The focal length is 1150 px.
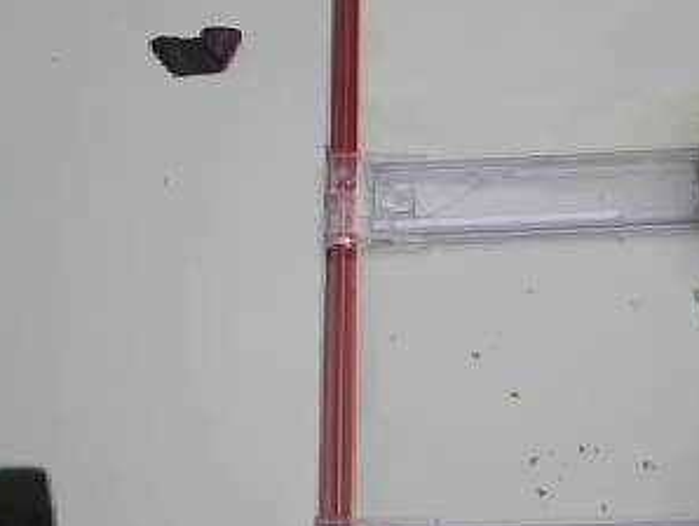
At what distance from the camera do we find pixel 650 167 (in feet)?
1.34

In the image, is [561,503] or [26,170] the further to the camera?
[26,170]

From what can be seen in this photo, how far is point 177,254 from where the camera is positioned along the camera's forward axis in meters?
0.41

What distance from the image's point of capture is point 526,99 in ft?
1.41

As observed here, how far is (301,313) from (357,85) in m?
0.10

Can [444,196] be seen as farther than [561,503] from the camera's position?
Yes

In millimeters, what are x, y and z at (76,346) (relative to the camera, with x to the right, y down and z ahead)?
(-92, 28, 390)

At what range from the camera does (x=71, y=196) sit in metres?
0.43

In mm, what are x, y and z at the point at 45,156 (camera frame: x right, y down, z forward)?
(-114, -40, 438)

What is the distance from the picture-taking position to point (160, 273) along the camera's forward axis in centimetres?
40.3

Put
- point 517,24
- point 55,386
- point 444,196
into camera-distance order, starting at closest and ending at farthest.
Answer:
point 55,386
point 444,196
point 517,24

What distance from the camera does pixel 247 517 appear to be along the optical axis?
0.35m

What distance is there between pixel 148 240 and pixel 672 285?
18.2 cm

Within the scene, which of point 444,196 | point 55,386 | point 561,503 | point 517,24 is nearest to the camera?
point 561,503

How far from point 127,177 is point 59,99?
0.05 m

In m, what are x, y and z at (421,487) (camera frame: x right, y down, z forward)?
(0.022, 0.068, 0.349)

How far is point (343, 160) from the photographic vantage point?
42.3 centimetres

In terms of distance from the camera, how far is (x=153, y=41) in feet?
1.53

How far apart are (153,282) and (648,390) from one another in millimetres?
171

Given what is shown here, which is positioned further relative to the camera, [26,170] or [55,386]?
[26,170]

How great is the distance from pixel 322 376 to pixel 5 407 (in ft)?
0.34

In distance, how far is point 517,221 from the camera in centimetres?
40.0

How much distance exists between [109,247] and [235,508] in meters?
0.11
